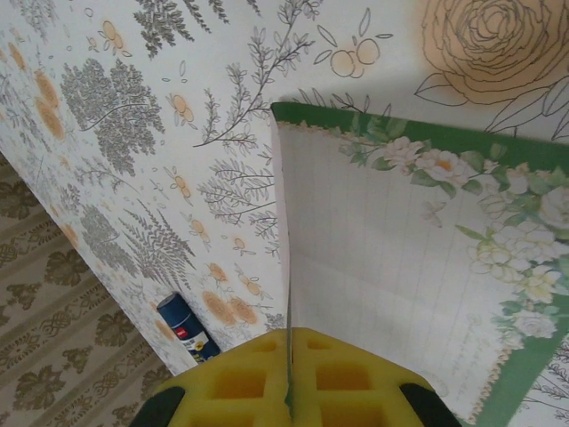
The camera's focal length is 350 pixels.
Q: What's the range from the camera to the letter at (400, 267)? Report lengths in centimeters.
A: I'd say 15.7 cm.
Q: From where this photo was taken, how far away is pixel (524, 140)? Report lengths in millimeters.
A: Maybe 101 mm.
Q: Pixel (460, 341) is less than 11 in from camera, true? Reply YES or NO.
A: YES
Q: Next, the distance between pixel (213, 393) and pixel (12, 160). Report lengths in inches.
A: Somewhere around 23.3 in.
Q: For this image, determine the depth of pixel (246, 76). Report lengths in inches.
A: Around 6.0 in.
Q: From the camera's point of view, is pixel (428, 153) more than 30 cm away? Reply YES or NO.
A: NO
